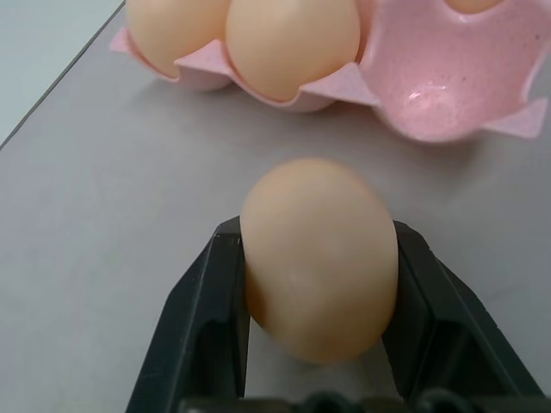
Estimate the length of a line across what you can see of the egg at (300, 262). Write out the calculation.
Real size ~ 3.3 cm
Opposite edges: (245, 266), (397, 255)
Size in the image = sqrt((397 - 245)**2 + (266 - 255)**2) = 152 px
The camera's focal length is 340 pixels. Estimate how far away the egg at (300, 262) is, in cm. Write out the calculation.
Distance from the camera = focal length * real size / size in the image = 340 * 3.3 / 152 = 7.4 cm
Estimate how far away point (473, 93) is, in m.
0.102
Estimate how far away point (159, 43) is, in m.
0.111
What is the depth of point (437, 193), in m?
0.102
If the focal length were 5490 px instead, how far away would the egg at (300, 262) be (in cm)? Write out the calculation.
Distance from the camera = focal length * real size / size in the image = 5490 * 3.3 / 152 = 119.2 cm
